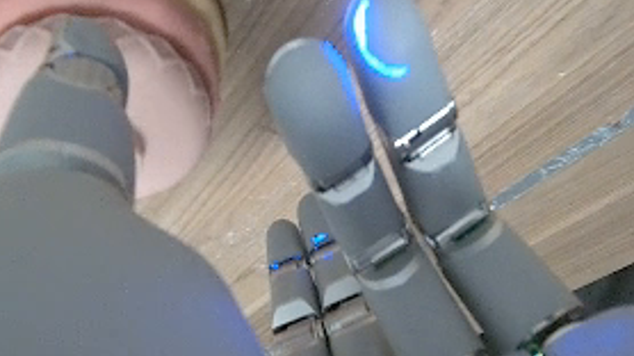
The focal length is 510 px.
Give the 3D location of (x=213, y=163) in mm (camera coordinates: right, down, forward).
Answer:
(-57, -6, 282)

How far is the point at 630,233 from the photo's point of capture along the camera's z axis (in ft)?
1.53

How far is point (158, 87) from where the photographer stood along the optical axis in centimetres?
16.8

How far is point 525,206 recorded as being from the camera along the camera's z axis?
0.39 metres

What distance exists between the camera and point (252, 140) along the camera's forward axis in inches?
10.79

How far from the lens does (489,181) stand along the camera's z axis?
0.35 meters

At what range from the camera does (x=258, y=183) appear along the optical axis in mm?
304

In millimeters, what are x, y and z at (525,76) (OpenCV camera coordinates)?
(110, -47, 277)

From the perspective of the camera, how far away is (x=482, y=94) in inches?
11.09

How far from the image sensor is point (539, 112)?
303 millimetres

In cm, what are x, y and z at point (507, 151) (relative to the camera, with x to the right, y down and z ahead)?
(12.1, -1.4, 32.7)

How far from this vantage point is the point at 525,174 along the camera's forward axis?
35.3cm
